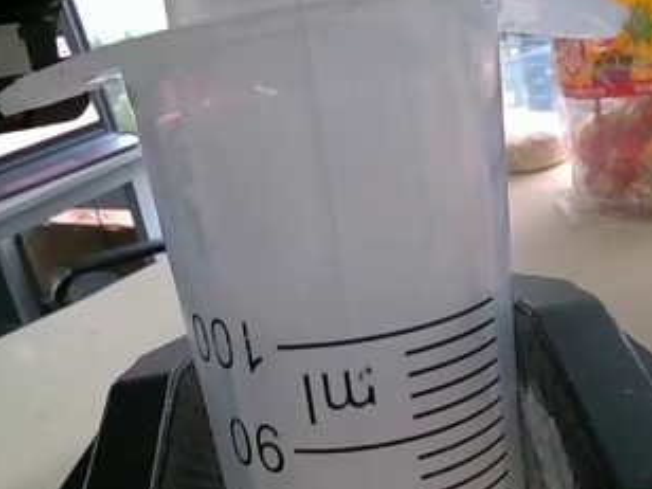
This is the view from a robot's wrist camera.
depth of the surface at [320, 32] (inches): 2.6
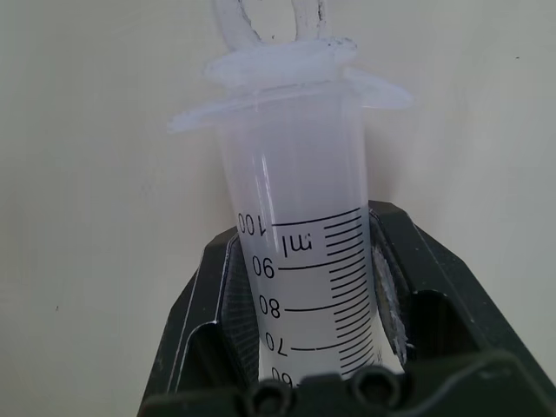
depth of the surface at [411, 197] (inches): 4.0
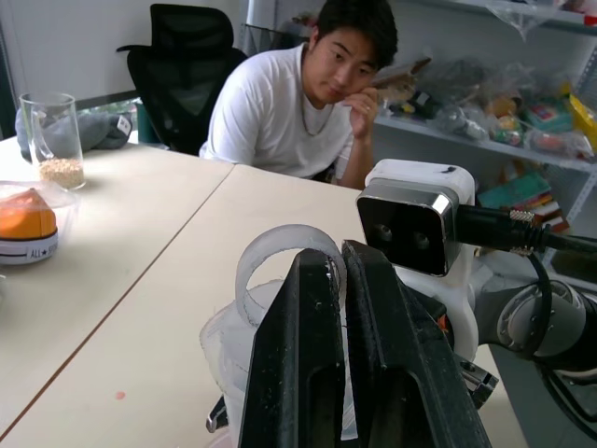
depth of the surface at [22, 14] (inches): 33.7
